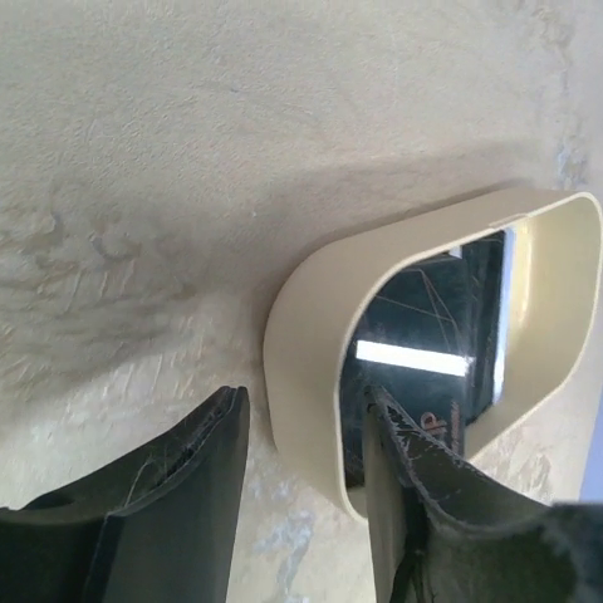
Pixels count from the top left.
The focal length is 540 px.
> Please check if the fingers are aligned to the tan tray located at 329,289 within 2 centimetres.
yes
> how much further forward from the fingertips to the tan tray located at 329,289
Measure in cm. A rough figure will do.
3 centimetres
